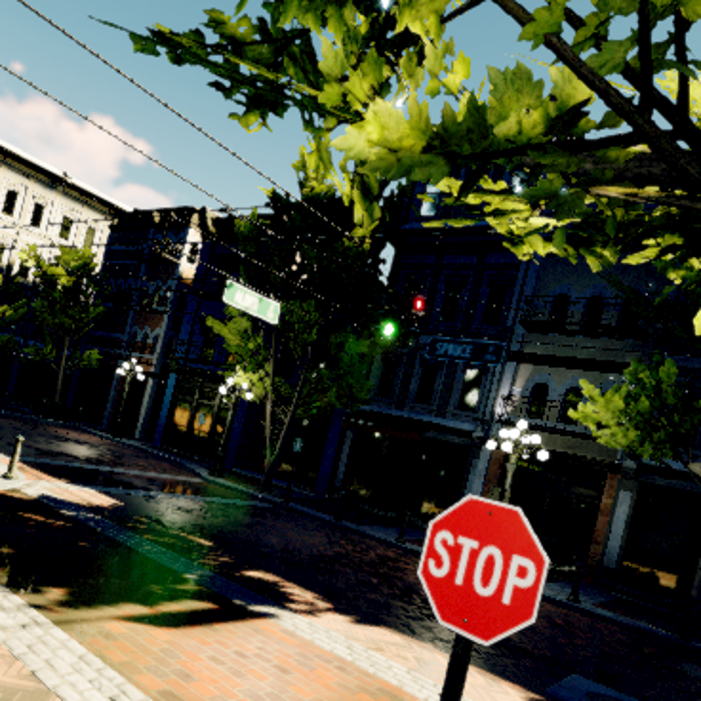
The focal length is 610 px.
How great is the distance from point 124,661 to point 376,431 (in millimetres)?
15281

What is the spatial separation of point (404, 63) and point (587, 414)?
1163cm

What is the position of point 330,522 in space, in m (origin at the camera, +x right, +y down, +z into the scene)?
(-0.58, 4.79, 16.22)

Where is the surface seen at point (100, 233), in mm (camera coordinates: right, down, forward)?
(-15829, -7118, 38200)

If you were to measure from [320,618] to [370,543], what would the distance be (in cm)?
758

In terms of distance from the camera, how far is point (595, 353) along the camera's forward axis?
735 inches

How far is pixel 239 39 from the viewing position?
3.18 m

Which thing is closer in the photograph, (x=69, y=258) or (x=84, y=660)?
(x=84, y=660)

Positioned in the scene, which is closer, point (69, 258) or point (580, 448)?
point (580, 448)

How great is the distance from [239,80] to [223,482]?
17.2 meters

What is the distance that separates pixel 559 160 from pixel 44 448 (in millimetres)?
19014

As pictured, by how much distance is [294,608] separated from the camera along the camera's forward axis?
7.58 meters

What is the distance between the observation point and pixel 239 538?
1134 cm

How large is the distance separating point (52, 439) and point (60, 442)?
0.85 m

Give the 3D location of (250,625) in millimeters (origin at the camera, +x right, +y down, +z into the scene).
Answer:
(-1131, 3118, 6449)

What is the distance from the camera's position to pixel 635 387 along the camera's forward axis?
41.7ft

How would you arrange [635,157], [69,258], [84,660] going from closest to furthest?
[635,157], [84,660], [69,258]

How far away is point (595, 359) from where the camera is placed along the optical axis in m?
18.4

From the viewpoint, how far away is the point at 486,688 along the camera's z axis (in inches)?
254

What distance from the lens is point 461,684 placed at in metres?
1.89

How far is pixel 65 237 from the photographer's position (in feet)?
119

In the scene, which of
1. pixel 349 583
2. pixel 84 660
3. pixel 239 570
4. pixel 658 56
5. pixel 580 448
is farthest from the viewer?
pixel 580 448

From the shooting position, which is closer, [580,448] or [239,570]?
[239,570]
